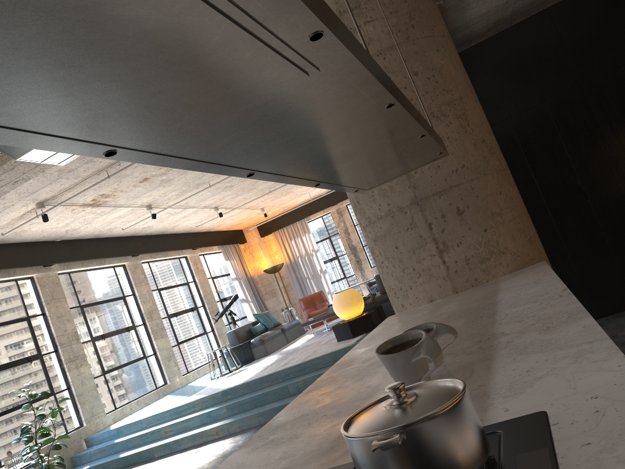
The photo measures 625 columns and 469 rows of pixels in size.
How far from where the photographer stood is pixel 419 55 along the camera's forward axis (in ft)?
11.0

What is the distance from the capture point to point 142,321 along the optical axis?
1073cm

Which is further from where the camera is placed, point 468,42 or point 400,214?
point 468,42

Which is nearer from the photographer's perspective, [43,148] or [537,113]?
[43,148]

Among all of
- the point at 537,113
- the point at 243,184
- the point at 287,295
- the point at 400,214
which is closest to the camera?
the point at 400,214

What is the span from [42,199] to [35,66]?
23.1 feet

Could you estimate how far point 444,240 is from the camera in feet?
10.7

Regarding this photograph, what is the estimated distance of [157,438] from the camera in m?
7.49

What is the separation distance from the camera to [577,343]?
1.24 meters

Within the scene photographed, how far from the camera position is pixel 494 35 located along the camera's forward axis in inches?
217

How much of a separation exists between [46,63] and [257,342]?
32.0 feet

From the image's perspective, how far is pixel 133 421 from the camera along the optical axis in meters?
8.04

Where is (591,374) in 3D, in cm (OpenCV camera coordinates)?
(52, 26, 101)

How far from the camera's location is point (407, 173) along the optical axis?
304 cm

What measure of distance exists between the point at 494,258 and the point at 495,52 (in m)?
3.14

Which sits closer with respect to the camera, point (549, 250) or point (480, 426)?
point (480, 426)

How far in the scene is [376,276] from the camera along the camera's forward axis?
28.7 ft

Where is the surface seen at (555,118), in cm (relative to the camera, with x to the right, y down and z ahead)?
(240, -115, 535)

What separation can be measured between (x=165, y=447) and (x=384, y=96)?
22.1 feet

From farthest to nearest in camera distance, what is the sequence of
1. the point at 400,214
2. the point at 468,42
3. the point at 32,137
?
the point at 468,42, the point at 400,214, the point at 32,137

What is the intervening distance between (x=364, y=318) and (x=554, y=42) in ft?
13.6

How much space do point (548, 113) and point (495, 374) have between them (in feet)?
15.7

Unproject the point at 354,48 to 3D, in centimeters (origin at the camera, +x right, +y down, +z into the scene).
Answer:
(9, -40, 116)
